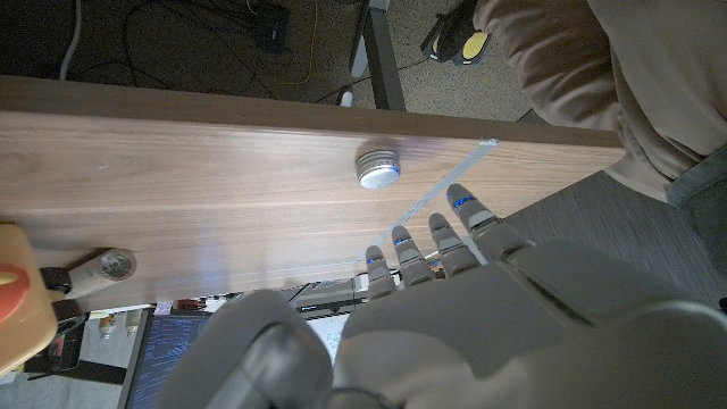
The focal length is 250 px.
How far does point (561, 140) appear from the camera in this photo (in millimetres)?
250

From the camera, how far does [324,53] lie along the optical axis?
108.6cm

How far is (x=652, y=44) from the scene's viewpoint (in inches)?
15.71

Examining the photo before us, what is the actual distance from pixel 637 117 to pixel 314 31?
1.020 meters

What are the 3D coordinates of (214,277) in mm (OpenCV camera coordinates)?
(-324, 120, 541)

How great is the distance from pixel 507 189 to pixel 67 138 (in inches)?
16.07

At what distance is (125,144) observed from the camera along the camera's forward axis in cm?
15.9

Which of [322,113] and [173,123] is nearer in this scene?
[173,123]

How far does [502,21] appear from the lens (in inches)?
32.60

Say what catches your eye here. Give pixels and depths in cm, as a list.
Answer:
- bottle cap [378, 167]: 20.5 cm

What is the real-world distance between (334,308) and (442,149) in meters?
2.244

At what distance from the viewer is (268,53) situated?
1041mm

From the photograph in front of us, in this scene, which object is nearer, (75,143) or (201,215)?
(75,143)

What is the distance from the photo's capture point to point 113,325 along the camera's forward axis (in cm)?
130.6

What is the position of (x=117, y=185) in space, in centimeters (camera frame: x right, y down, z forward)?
(-19.1, -2.2, 19.5)

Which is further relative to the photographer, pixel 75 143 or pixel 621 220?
pixel 621 220

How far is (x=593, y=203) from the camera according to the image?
137.2 cm

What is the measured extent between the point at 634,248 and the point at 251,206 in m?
1.704
